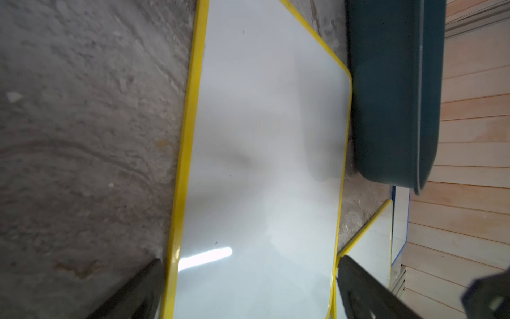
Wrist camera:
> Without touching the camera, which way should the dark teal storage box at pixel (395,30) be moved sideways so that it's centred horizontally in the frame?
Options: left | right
left
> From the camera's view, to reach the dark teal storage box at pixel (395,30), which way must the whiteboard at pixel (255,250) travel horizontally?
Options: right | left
right
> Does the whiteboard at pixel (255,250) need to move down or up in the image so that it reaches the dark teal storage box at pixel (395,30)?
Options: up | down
up
